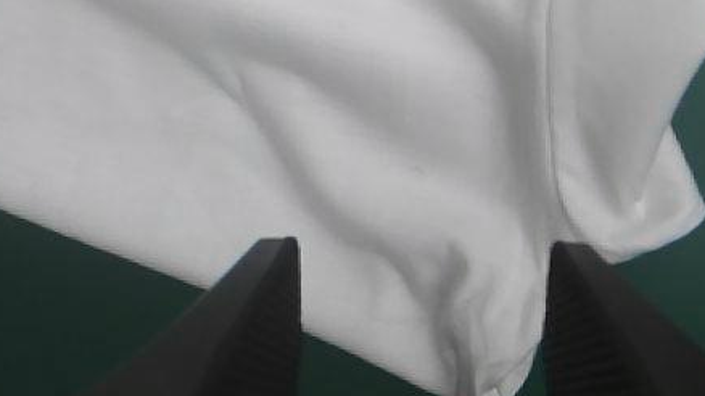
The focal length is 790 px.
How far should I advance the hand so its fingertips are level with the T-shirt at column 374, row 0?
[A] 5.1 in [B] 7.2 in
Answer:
A
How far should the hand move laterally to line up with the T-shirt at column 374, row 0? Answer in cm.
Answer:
1.3 cm left.
